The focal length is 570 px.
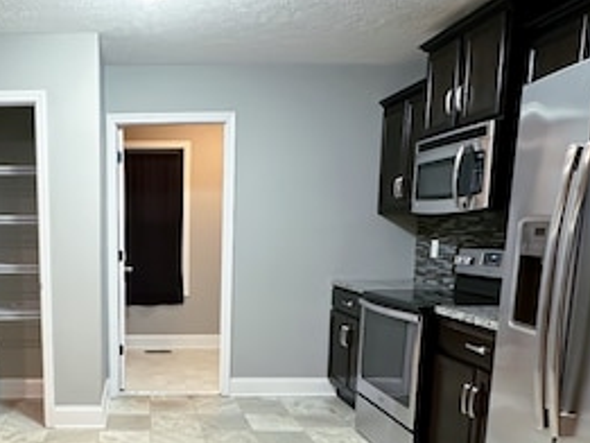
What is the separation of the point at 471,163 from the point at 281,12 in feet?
4.01

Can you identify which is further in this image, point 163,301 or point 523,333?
point 163,301

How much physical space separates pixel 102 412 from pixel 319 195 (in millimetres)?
2180

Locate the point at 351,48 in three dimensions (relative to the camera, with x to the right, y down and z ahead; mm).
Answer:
(272, -1042, 4068)

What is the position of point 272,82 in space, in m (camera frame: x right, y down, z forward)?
(-0.22, -0.93, 4.31)

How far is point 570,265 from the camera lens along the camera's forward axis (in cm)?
173

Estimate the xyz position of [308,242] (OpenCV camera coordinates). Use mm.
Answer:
(49, 182, 4387)

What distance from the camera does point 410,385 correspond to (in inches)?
121

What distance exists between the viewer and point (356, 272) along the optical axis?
4.47m

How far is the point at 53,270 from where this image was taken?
3.25m

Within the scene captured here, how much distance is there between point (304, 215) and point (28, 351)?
7.48 feet

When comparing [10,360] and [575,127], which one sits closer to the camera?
[575,127]

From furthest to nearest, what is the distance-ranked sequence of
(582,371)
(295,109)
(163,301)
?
(163,301), (295,109), (582,371)

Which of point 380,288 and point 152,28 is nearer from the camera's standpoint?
point 152,28

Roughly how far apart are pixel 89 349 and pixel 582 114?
8.75ft

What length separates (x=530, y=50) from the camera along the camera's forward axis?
3173 millimetres

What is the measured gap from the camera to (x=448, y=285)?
407cm

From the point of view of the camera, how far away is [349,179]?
4.45 metres

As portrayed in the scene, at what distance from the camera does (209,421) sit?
3591 millimetres

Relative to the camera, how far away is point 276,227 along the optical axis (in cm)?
432

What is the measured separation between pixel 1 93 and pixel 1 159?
0.84m

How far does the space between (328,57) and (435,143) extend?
1033 mm

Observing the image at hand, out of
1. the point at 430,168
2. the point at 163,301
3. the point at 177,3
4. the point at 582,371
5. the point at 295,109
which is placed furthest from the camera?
the point at 163,301
